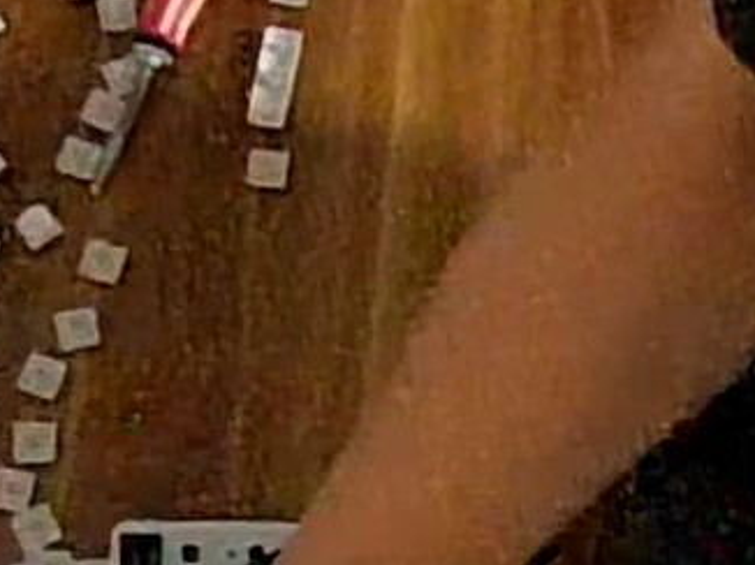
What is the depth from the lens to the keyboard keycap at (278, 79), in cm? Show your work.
Edges: (286, 26), (263, 133)
Physical span across the line of sight ≈ 5.1 cm
Span in pixels = √((286 − 263)² + (133 − 26)²) = 109 px
Focal length ≈ 1620 px
Distance from the camera = focal length × physical span / span in pixels = 1620 × 5.1 / 109 = 75.8 cm
